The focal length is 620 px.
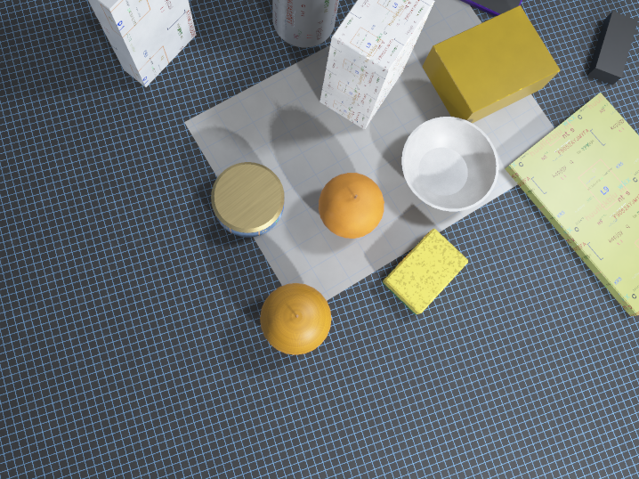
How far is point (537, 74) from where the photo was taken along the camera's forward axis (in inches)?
29.71

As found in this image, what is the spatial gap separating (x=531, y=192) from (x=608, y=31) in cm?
24.6

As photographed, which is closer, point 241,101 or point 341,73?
point 341,73

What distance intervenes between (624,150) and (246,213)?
48.2cm

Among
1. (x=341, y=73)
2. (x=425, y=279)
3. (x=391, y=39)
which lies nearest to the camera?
(x=391, y=39)

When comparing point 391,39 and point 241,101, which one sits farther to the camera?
point 241,101

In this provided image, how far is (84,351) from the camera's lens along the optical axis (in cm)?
71.0

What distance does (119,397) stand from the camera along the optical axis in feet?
2.309

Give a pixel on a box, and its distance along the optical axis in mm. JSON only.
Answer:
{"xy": [489, 66], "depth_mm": 752}

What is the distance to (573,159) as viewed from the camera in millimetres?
781

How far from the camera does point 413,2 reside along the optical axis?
639mm

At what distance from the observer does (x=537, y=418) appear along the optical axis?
73.4cm

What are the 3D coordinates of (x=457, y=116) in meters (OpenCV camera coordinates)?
(0.173, -0.154, 0.778)

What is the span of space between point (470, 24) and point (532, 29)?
0.090 metres

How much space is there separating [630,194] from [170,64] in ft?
1.963

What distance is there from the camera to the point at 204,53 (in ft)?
2.586

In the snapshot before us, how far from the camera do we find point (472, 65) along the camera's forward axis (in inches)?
29.53

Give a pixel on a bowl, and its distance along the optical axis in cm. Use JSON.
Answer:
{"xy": [449, 164], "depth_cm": 78.0}

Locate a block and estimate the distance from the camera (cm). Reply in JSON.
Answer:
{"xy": [612, 48], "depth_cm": 80.8}

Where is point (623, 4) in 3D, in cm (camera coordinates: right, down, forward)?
(41.5, -32.0, 84.7)
